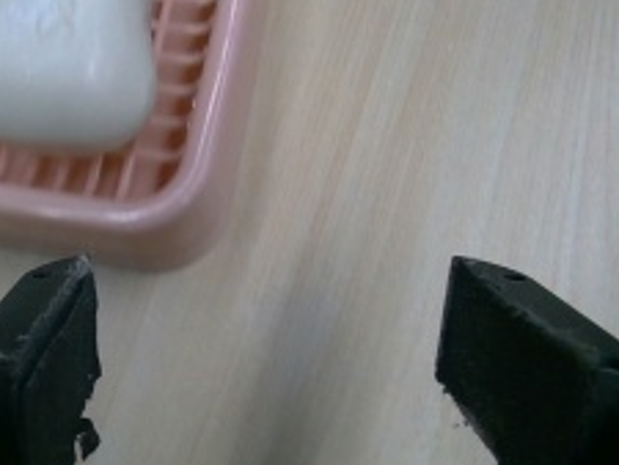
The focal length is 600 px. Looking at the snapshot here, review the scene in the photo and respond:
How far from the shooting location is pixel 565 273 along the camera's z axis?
172 millimetres

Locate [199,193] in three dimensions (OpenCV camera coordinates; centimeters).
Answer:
(-2.6, -0.9, 13.8)

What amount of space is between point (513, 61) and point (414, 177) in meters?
0.048

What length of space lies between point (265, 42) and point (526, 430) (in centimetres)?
14.1

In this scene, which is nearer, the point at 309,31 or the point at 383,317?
the point at 383,317

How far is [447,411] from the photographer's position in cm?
15.9

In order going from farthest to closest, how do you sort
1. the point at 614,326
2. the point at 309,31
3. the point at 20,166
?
the point at 309,31
the point at 614,326
the point at 20,166

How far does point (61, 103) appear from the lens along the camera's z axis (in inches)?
5.07

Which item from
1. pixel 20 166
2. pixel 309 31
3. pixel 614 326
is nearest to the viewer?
pixel 20 166

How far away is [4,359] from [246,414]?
9.8cm

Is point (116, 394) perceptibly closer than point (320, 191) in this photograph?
Yes

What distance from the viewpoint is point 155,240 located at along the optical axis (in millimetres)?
140

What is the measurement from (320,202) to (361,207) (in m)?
0.012

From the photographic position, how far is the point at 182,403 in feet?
0.501

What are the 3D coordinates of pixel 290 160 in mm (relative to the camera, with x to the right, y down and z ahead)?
(-6, -21, 176)

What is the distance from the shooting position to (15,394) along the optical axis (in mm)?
62

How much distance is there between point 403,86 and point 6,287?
129 millimetres

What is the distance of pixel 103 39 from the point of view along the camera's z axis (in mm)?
131

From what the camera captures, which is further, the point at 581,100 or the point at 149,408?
the point at 581,100

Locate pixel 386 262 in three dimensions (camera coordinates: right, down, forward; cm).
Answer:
(2.0, 0.9, 16.9)

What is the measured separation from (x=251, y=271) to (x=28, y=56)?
0.078m

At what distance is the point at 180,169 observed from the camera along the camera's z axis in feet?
0.452

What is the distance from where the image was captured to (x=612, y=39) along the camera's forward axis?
195mm
